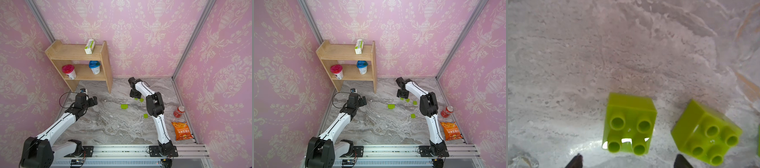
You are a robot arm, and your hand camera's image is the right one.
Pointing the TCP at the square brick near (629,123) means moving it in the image up.
